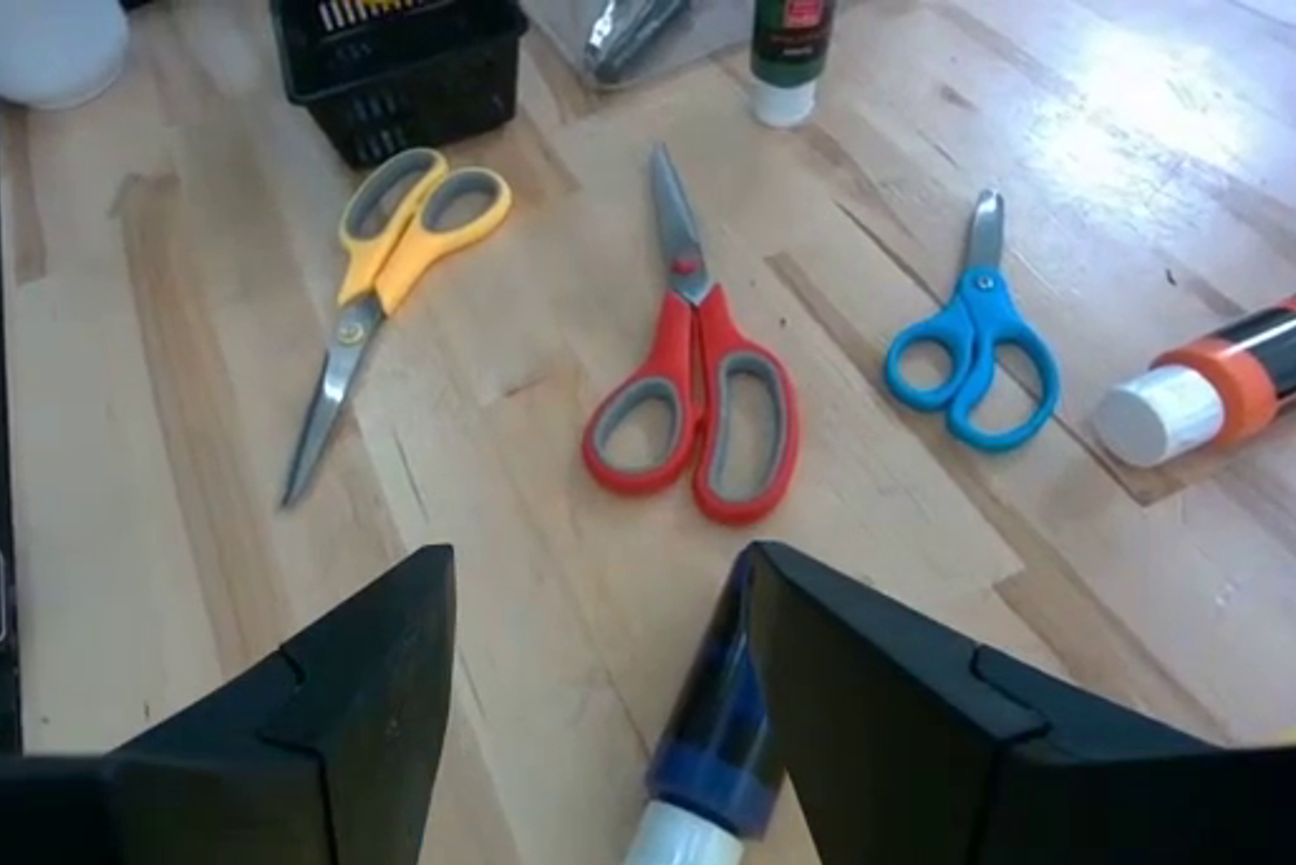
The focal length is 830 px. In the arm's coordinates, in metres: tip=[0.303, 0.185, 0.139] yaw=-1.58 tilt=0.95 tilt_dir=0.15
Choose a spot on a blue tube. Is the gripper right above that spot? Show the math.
Blue tube: at (719, 735)
Spot straight below the gripper: (684, 774)
Error right in the picture ≈ 0.010 m
Error up in the picture ≈ 0.010 m
Picture right, in the arm's axes = (cos(yaw), sin(yaw)) = (cos(-1.58), sin(-1.58)) = (-0.009, -1.000)
Picture up, in the arm's axes = (-sin(yaw), cos(yaw)) = (1.000, -0.009)
Move = error right * picture right + error up * picture up = 0.010 * (-0.009, -1.000) + 0.010 * (1.000, -0.009) = (0.010, -0.010) m
Goal = tip + move = (0.303, 0.185) + (0.010, -0.010) = (0.313, 0.175) m
Length of the move = sqrt(0.010^2 + (-0.010)^2) = 0.014 m
Lined up (within 0.02 m)? 0.014 < 0.02, so yes
